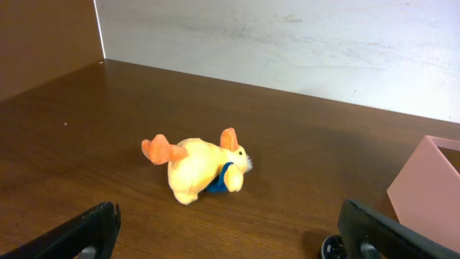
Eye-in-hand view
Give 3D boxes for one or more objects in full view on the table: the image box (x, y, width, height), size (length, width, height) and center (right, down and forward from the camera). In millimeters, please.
- yellow plush toy: [142, 128, 110, 76]; [128, 62, 86]; [-29, 49, 287] mm

